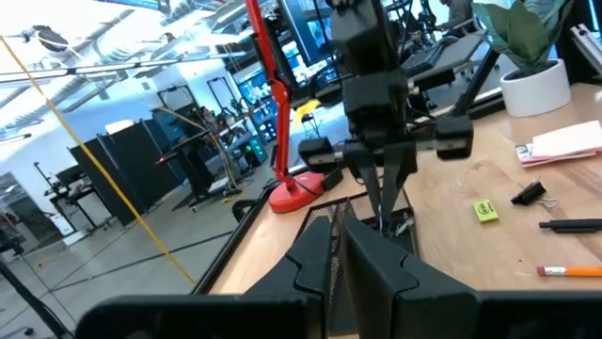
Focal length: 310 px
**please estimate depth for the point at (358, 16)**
Somewhere near 30 centimetres.

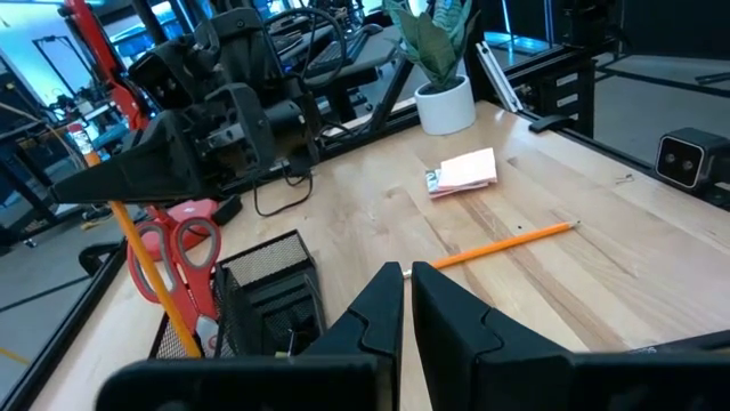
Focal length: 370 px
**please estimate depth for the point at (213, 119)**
Somewhere near 26 centimetres.

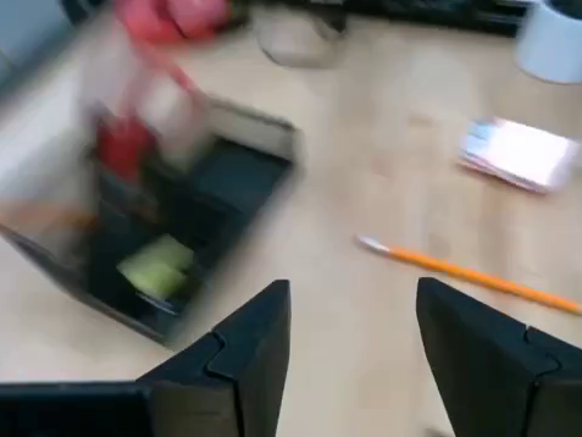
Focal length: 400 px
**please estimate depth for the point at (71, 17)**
Somewhere near 54 centimetres.

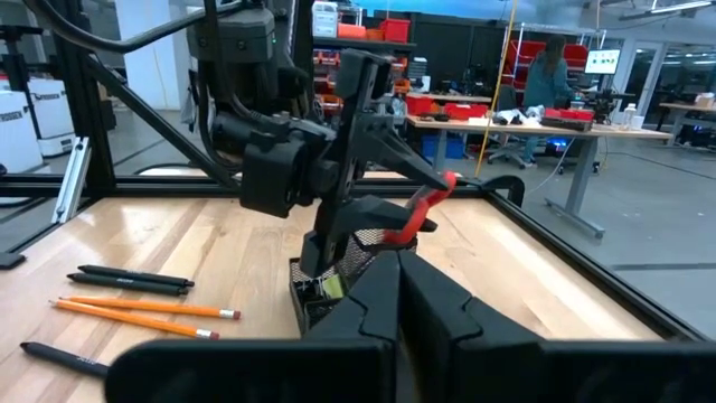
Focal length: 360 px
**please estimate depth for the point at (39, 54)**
Somewhere near 307 centimetres.

